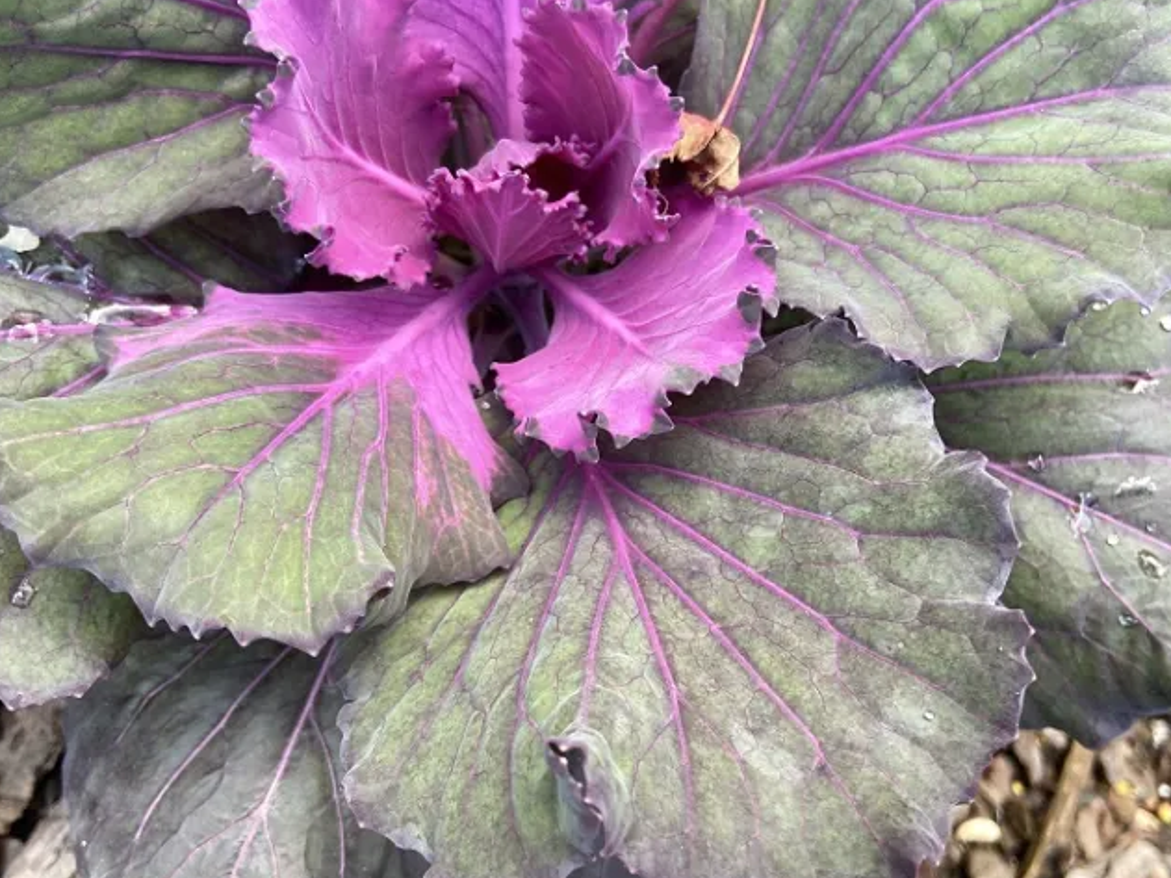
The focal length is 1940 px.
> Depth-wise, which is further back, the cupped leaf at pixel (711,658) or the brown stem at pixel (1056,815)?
brown stem
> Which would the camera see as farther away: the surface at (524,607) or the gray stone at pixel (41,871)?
gray stone at pixel (41,871)
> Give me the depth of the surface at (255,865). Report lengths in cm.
36.6
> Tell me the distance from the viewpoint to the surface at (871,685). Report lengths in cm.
33.3
